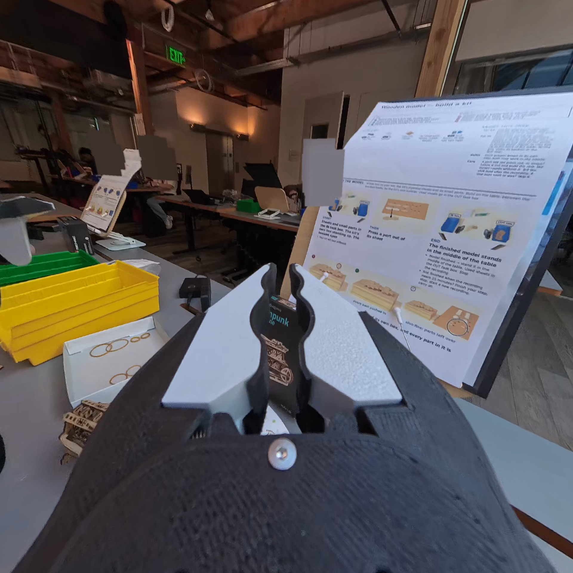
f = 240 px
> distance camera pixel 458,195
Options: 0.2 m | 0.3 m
0.3 m
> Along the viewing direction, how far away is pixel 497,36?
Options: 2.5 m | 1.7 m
2.5 m
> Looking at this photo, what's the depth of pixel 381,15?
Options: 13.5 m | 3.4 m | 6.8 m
3.4 m
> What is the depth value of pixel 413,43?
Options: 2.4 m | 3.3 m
3.3 m
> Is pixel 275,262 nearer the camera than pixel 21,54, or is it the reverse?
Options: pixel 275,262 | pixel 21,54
pixel 275,262
